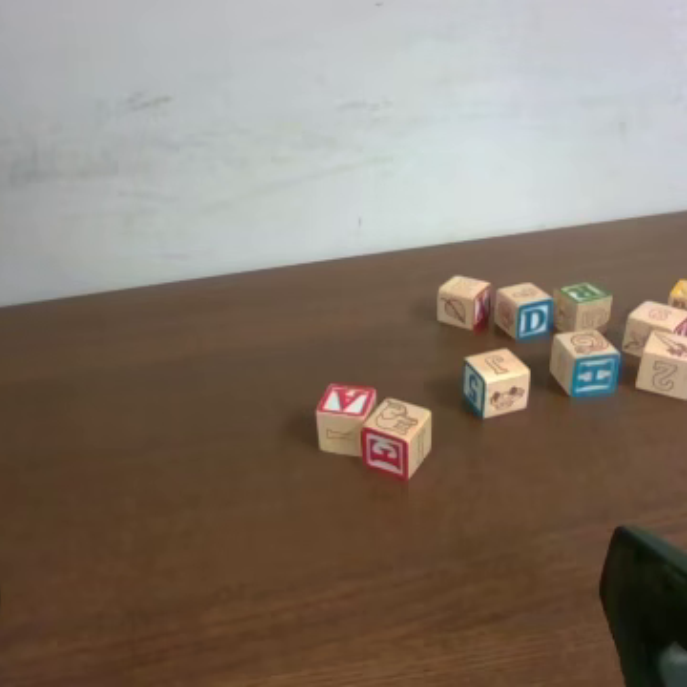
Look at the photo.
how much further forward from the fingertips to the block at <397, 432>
21 centimeters
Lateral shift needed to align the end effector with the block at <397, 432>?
5 centimeters to the right
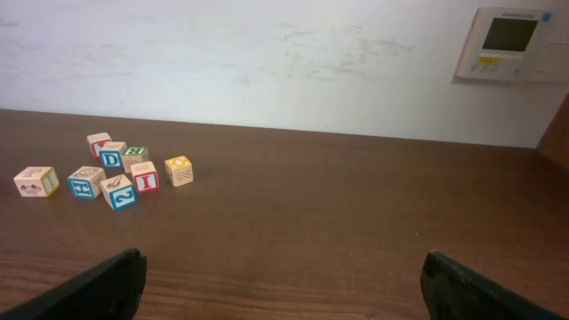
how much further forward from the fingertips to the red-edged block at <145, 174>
27 centimeters
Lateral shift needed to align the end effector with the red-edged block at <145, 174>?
19 centimeters to the left
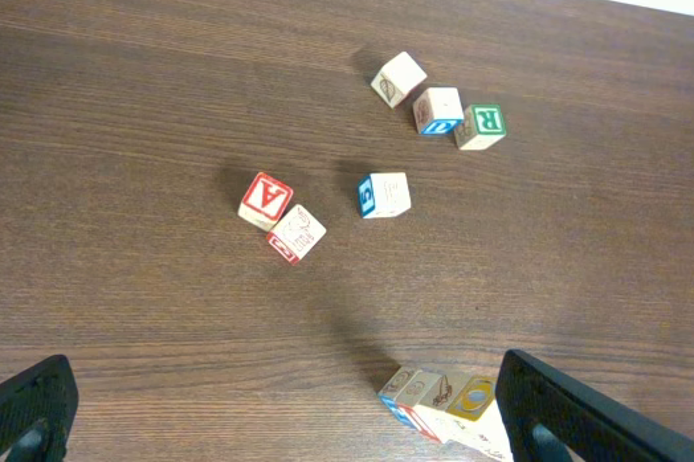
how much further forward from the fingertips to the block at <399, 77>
32 centimeters
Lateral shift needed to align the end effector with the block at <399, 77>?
10 centimeters to the right
